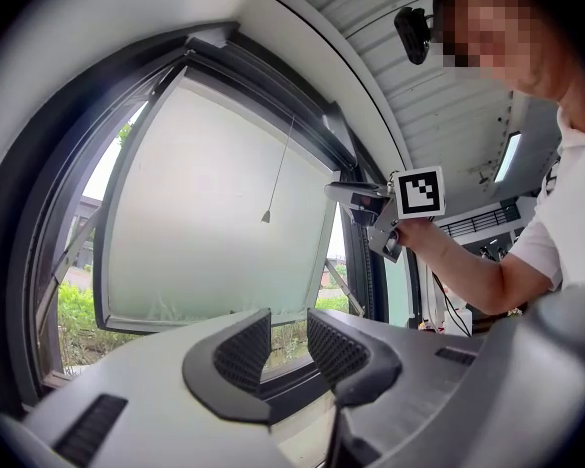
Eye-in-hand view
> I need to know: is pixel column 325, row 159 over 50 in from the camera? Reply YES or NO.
NO
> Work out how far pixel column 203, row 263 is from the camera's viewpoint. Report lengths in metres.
0.406 m
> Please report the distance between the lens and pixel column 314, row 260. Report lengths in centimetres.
72.5 cm
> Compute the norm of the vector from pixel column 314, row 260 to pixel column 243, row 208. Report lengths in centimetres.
42.3 cm
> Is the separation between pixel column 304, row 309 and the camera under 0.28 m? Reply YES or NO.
NO
